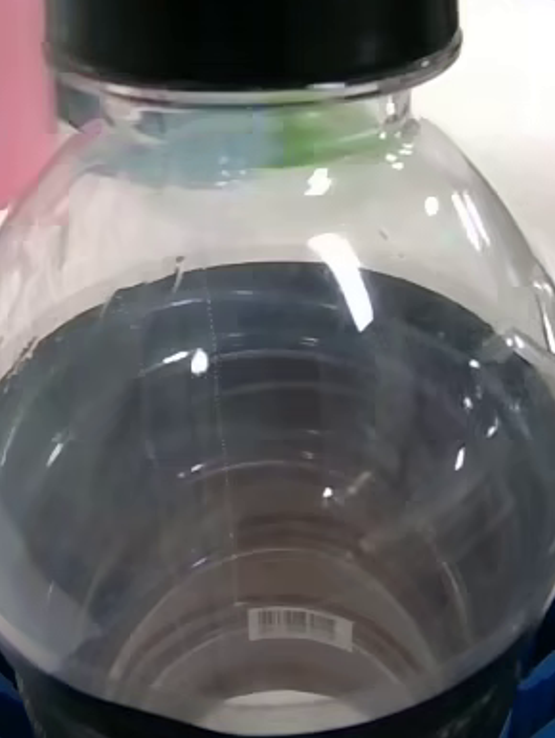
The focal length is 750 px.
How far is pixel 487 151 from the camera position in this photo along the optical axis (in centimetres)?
57.3

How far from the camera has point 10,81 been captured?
0.40m

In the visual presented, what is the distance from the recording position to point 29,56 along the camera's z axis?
1.327 feet

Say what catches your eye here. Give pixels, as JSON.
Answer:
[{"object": "bottle", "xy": [265, 434]}]

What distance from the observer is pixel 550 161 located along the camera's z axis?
1.878ft
